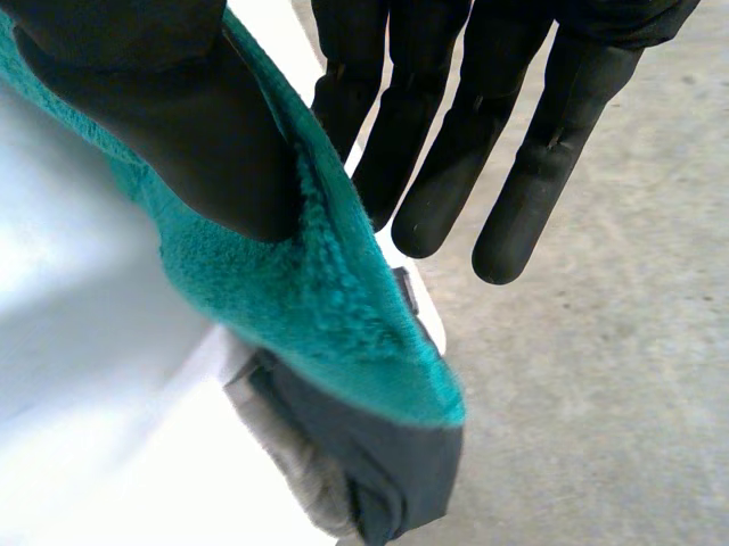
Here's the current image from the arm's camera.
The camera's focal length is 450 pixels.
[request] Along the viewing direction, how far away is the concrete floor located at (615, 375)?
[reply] I'd estimate 703 millimetres.
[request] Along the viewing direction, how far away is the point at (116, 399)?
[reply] I'd estimate 315 millimetres.
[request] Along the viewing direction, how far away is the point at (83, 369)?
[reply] I'd estimate 304 millimetres.
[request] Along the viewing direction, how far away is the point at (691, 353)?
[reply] I'd estimate 645 millimetres.
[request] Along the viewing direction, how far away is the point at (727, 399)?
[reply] I'd estimate 644 millimetres.
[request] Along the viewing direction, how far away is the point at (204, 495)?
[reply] I'd estimate 344 millimetres.
